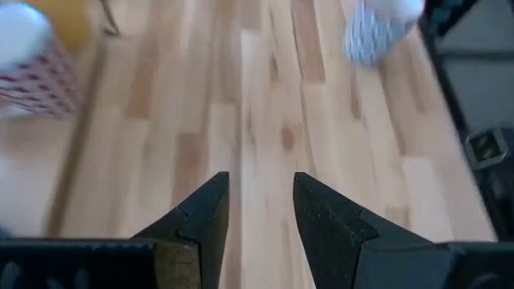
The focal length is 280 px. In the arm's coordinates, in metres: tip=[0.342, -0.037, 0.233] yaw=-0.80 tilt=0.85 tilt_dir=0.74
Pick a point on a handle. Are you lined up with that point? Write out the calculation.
Handle: at (6, 112)
Where the gripper would land if lowered vertically: (243, 252)
Gap right in the picture: about -0.259 m
Gap up in the picture: about 0.131 m
Picture right, in the arm's axes = (cos(yaw), sin(yaw)) = (cos(-0.80), sin(-0.80)) = (0.697, -0.717)
Picture up, in the arm's axes = (-sin(yaw), cos(yaw)) = (0.717, 0.697)
Move = gap right * picture right + gap up * picture up = -0.259 * (0.697, -0.717) + 0.131 * (0.717, 0.697) = (-0.087, 0.277) m
New position = tip + move = (0.342, -0.037) + (-0.087, 0.277) = (0.255, 0.240) m
Distance to move = sqrt((-0.087)^2 + 0.277^2) = 0.290 m
Lined up (within 0.02 m)? 0.290 >= 0.02, so no
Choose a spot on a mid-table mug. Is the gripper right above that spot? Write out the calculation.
Mid-table mug: at (17, 62)
Where the gripper would land if lowered vertically: (243, 252)
Gap right in the picture: about -0.204 m
Gap up in the picture: about 0.138 m
Picture right, in the arm's axes = (cos(yaw), sin(yaw)) = (cos(-0.80), sin(-0.80)) = (0.697, -0.717)
Picture up, in the arm's axes = (-sin(yaw), cos(yaw)) = (0.717, 0.697)
Move = gap right * picture right + gap up * picture up = -0.204 * (0.697, -0.717) + 0.138 * (0.717, 0.697) = (-0.043, 0.242) m
New position = tip + move = (0.342, -0.037) + (-0.043, 0.242) = (0.299, 0.205) m
Distance to move = sqrt((-0.043)^2 + 0.242^2) = 0.246 m
Lined up (within 0.02 m)? 0.246 >= 0.02, so no
